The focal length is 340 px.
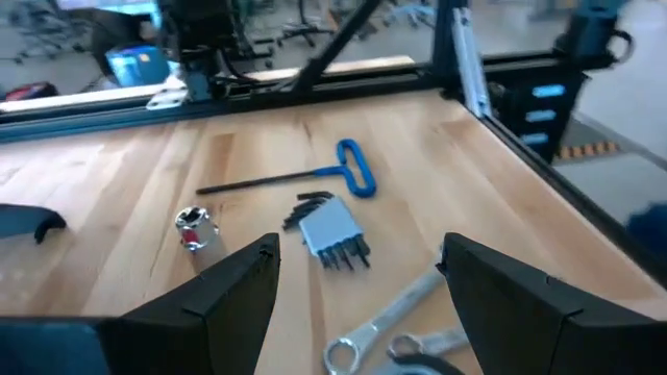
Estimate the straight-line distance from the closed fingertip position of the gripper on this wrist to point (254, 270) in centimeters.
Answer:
4.1

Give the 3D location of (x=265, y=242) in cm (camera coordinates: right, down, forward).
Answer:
(-2.0, 1.5, 9.6)

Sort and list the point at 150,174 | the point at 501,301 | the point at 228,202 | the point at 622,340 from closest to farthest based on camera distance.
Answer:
1. the point at 622,340
2. the point at 501,301
3. the point at 228,202
4. the point at 150,174

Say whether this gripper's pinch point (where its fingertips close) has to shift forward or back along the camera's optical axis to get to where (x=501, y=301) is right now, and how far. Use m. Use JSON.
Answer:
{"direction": "back", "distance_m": 0.034}

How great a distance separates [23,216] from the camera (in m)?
0.306

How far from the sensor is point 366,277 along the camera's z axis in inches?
9.88

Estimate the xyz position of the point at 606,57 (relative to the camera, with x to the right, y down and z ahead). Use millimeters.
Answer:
(426, -209, 526)

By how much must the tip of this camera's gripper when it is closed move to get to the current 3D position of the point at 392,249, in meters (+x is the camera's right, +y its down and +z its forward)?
(0.035, 0.028, 0.162)

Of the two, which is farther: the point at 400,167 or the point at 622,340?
the point at 400,167

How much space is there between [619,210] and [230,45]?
5.193 ft

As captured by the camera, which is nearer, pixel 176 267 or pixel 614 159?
pixel 176 267

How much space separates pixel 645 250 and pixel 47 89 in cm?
286.5

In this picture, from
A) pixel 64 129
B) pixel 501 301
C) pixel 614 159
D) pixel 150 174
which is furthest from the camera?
pixel 614 159

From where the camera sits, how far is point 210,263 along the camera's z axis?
249 millimetres

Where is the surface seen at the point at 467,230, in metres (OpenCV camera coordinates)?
(0.110, 0.034, 0.282)

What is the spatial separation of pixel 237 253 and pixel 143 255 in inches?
9.63

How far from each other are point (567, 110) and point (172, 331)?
2.218 ft

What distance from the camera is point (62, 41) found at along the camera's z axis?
4.287 meters

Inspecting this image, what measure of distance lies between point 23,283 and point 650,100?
9.567 feet

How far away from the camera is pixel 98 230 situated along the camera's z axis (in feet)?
1.034

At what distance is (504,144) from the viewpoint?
0.384 metres

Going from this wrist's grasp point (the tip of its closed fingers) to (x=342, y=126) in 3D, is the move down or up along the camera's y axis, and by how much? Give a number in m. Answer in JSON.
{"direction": "up", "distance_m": 0.103}

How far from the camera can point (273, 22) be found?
4.116 m

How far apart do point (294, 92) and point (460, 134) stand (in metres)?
0.243

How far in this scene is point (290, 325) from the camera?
0.225 meters

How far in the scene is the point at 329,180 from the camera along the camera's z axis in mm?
351

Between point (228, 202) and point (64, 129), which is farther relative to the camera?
point (64, 129)
